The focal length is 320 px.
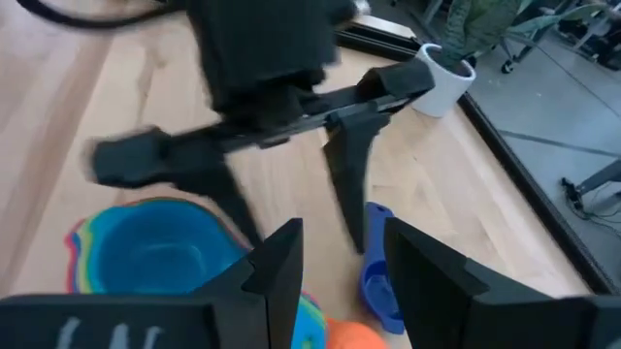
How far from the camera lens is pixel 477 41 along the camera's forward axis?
41.7 cm

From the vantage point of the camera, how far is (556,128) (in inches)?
107.17

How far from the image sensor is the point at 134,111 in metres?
0.300

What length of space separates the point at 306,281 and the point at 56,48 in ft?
1.113

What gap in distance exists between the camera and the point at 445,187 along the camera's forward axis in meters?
0.388

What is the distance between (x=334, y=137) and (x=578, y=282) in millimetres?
375

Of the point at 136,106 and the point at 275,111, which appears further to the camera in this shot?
the point at 136,106

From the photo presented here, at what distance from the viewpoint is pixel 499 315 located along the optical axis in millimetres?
49

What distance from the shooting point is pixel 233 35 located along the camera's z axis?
0.355 ft

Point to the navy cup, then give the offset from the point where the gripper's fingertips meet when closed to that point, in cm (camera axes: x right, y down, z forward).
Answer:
(378,276), offset (4.5, 6.5, 15.0)

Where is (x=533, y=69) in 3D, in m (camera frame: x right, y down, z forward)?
(2.547, -1.228, 3.571)

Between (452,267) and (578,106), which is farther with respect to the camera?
(578,106)

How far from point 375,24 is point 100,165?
62.5 cm

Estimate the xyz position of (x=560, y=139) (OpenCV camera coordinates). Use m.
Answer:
(2.087, -0.311, 2.606)

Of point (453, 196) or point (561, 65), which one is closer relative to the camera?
point (453, 196)

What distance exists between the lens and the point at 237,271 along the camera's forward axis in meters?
0.067

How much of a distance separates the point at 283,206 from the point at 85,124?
7.39 inches

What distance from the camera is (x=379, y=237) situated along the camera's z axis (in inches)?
10.91
